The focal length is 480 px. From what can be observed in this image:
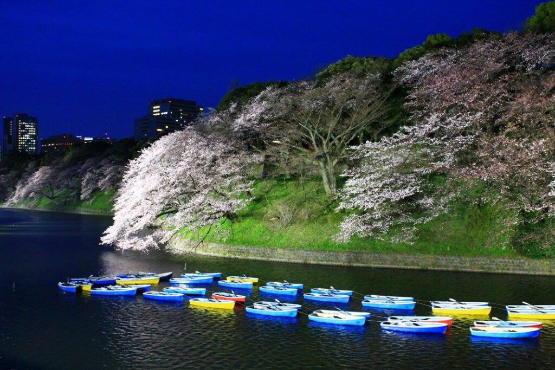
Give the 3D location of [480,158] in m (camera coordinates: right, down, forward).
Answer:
(12.86, -1.68, 30.23)

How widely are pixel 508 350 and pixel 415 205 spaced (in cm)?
1698

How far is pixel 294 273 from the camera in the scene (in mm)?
29484

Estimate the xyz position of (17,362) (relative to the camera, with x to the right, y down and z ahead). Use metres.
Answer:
(-8.43, 5.75, 15.44)

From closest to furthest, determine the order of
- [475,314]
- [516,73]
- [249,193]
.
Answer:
[475,314] < [516,73] < [249,193]

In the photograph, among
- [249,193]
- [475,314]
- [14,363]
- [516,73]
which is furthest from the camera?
[249,193]

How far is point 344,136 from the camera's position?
131 ft

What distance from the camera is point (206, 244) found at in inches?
1457

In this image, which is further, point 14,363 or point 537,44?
point 537,44

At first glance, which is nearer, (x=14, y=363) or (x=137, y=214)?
(x=14, y=363)

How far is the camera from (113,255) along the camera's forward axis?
123 ft

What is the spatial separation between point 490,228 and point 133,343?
22574 millimetres

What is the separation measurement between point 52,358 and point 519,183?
24776 millimetres

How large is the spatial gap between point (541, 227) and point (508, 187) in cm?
329

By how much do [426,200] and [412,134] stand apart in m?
5.06

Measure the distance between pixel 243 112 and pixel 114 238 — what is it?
1547 centimetres

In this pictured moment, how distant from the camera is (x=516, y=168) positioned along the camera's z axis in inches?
1052

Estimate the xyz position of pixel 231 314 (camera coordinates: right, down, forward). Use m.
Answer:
(-2.05, 5.80, 21.38)

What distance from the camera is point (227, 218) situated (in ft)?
127

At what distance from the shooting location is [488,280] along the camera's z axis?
85.7 feet

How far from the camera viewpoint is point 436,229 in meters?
31.1

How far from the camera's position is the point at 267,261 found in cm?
3319

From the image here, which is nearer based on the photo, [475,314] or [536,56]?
[475,314]
